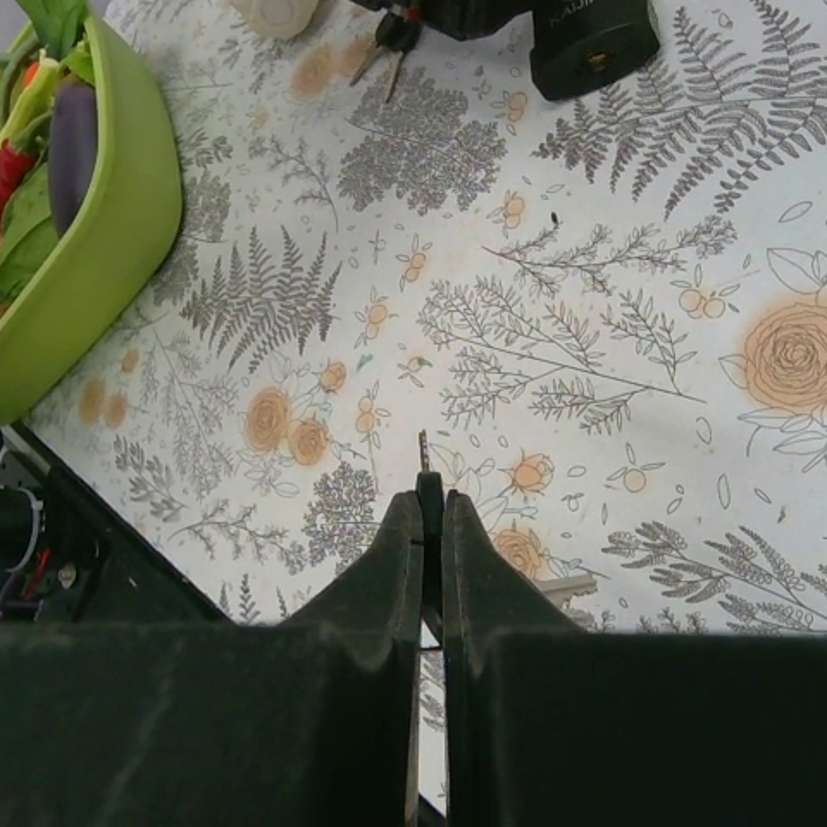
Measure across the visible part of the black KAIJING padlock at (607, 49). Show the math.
Physical size ≈ 5.6 cm
Endpoints: (533, 49), (659, 49)
Size in the image = 659 − 533 = 126 px
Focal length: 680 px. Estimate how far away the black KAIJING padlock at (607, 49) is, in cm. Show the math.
Distance from the camera = focal length × physical size / size in the image = 680 × 5.6 / 126 = 30.2 cm
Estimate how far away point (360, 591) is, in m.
0.090
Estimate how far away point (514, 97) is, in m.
0.349
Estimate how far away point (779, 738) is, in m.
0.031
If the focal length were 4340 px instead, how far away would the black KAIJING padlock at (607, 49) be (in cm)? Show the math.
Distance from the camera = focal length × physical size / size in the image = 4340 × 5.6 / 126 = 192.9 cm
